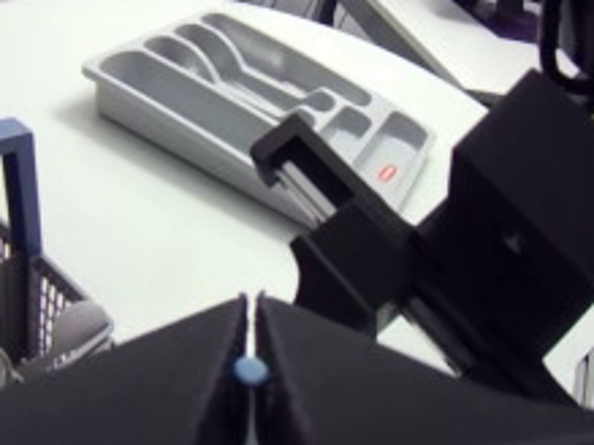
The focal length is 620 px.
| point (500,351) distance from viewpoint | 16.1 cm |
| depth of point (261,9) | 102.4 cm |
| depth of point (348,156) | 67.0 cm |
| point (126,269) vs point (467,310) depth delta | 33.4 cm |
